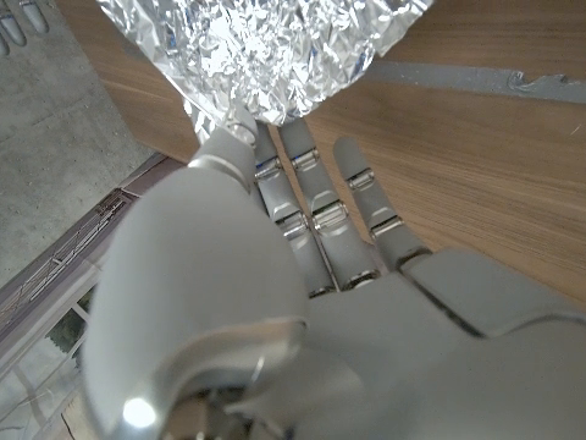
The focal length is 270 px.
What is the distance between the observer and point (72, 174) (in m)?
0.71

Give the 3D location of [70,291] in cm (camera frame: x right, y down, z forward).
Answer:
(-46.5, 13.7, 54.9)

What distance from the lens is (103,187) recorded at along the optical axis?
0.78m

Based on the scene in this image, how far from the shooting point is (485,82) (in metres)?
0.25

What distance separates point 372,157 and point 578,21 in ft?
0.65

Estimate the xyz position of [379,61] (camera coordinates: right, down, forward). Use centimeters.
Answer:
(8.9, -15.2, 29.1)

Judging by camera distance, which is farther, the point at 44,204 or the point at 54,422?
the point at 44,204

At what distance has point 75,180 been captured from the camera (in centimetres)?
72.1

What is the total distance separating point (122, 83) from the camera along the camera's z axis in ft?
2.13

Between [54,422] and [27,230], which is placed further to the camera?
[27,230]

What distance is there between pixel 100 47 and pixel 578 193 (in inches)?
33.32

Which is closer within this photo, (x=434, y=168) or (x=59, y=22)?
(x=434, y=168)

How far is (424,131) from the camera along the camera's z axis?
0.31 metres

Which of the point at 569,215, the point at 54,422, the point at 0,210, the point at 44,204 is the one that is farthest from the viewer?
the point at 44,204

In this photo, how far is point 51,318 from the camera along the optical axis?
51.8cm

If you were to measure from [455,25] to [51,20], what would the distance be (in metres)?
0.84

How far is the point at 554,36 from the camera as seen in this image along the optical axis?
0.21m

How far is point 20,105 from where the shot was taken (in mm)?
612

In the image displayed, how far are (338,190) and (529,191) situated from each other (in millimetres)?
231

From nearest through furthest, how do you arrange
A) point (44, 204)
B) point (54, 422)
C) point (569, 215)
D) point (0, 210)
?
point (569, 215) → point (54, 422) → point (0, 210) → point (44, 204)

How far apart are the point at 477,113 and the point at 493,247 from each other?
0.547 ft

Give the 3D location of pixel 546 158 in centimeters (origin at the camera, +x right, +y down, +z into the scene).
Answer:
(23.4, -5.2, 26.1)

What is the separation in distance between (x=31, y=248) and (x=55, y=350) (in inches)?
13.17
